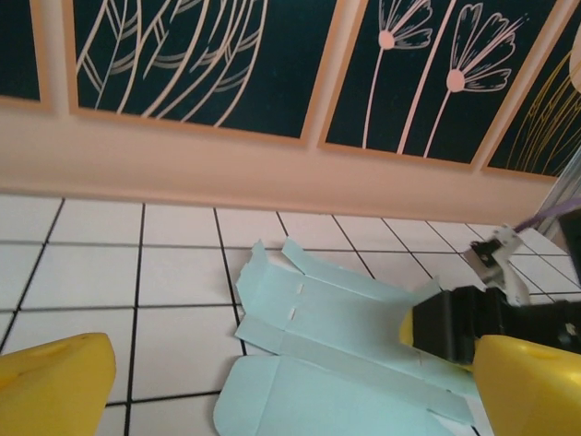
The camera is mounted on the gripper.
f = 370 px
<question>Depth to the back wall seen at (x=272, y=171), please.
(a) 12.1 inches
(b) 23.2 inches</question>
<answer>(b)</answer>
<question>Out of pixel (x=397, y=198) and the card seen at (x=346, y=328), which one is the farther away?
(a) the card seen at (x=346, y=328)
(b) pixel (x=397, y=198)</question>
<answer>(b)</answer>
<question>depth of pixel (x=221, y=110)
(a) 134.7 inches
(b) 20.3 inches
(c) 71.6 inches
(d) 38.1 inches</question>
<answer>(b)</answer>
